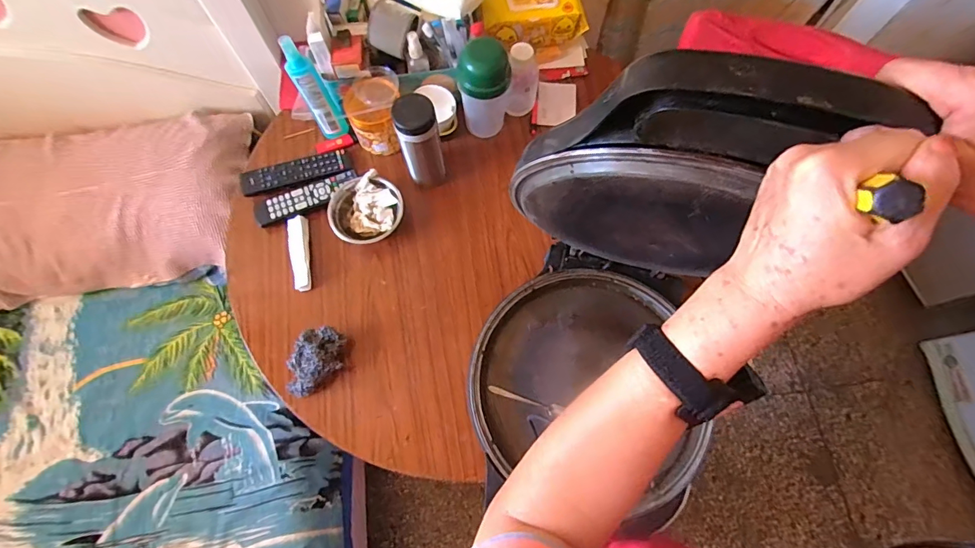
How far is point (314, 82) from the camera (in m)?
0.723
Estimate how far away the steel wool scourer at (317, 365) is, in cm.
67.8
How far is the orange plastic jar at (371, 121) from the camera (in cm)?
78.5
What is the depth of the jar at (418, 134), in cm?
72.9
